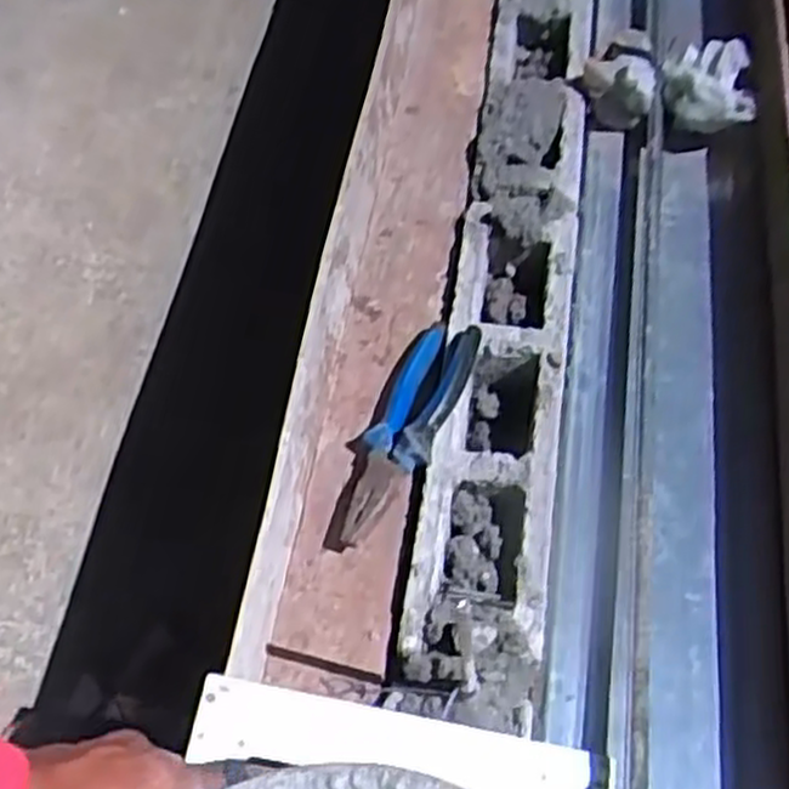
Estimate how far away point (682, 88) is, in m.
0.79
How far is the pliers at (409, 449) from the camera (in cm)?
70.0
